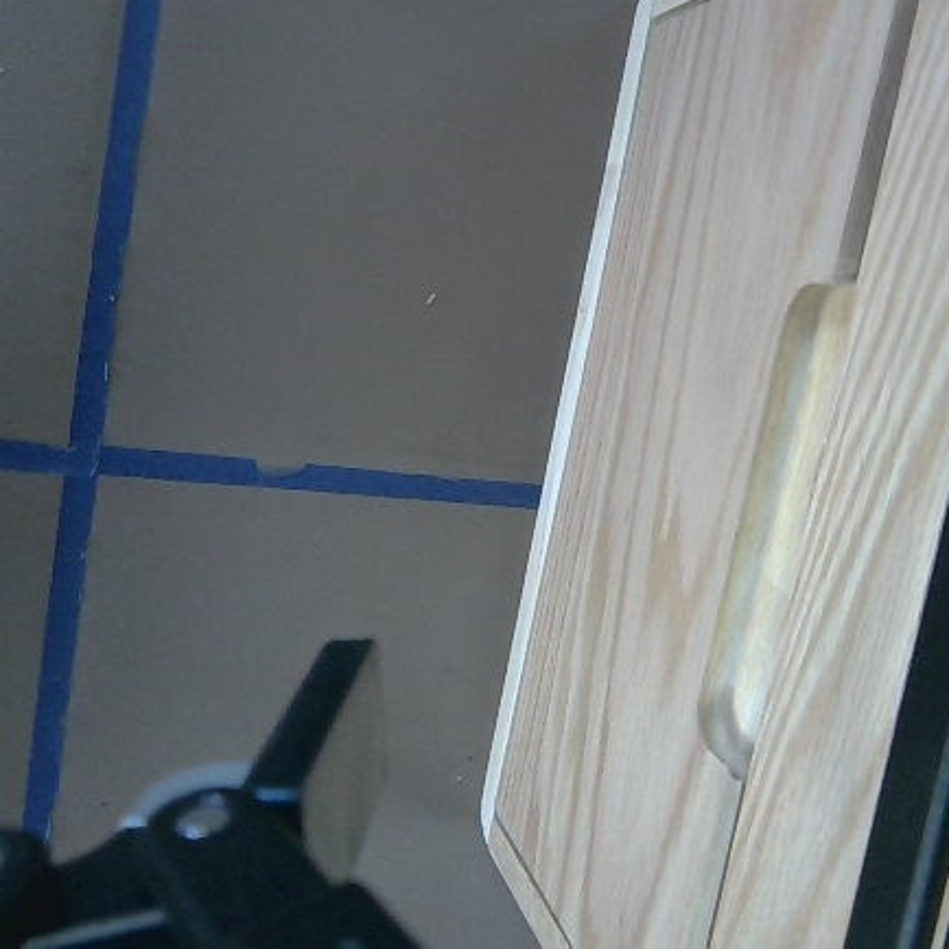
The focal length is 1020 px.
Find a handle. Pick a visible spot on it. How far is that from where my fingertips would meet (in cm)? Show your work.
Where the fingertips would meet: at (686, 669), depth ≈ 15.9 cm
Handle: at (766, 554), depth ≈ 26.4 cm
Forward = object depth - fingertip depth = 26.4 - 15.9 = 10.5 cm
Right of the fingertips ≈ 2.8 cm
Down from the fingertips ≈ -0.4 cm
Distance = sqrt(forward^2 + right^2 + down^2) = sqrt(10.5^2 + 2.8^2 + (-0.4)^2) = 10.9 cm
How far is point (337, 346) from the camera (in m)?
0.362
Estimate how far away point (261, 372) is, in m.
0.354
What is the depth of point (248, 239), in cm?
34.4
